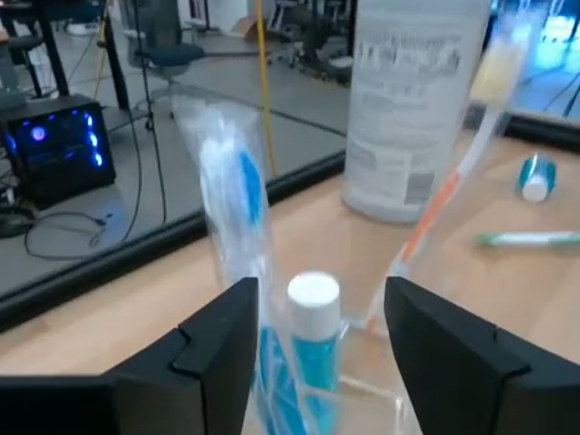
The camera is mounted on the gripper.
Can you estimate how far the cup at (x=370, y=364) is from the surface at (x=240, y=26) (centimetres)? Answer in JSON.
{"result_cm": 669.1}
Compute the depth of the cup at (x=370, y=364) in camera coordinates. Use centimetres. Answer in JSON.
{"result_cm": 25.3}
How much farther into the scene does the surface at (x=91, y=126) lie than the surface at (x=87, y=342) (centimetres)? Answer in JSON.
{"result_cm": 195.4}
How do the surface at (x=240, y=26) and the surface at (x=294, y=334) compare, which is closer to the camera? Answer in JSON.
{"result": "surface at (x=294, y=334)"}
